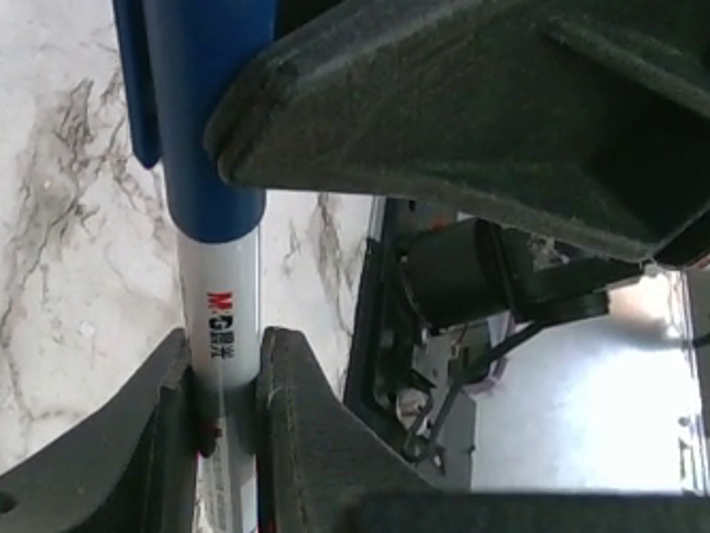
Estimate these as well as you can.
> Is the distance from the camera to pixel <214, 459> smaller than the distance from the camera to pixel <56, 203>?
yes
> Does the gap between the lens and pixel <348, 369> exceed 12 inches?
yes
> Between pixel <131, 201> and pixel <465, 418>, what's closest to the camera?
pixel <131, 201>
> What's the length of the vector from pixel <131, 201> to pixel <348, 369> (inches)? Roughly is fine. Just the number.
7
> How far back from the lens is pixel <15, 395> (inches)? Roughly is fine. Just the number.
12
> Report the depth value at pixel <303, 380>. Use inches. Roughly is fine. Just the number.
5
